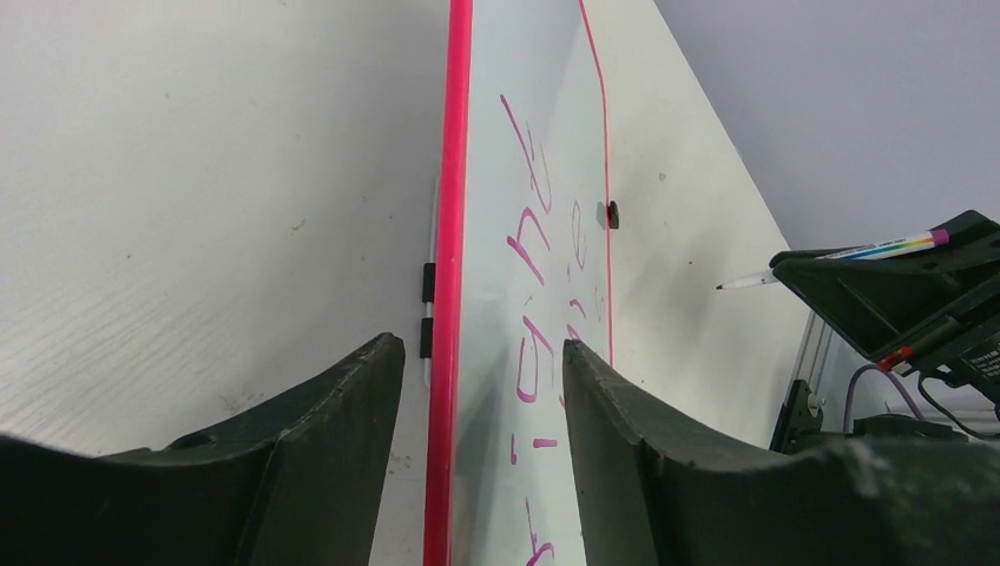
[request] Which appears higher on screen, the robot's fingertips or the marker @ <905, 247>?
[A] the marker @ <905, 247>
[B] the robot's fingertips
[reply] A
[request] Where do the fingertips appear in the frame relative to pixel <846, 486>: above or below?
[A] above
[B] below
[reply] A
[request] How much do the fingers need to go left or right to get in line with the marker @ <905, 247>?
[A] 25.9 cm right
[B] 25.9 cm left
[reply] A
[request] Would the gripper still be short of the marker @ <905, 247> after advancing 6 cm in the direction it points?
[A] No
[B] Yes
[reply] B
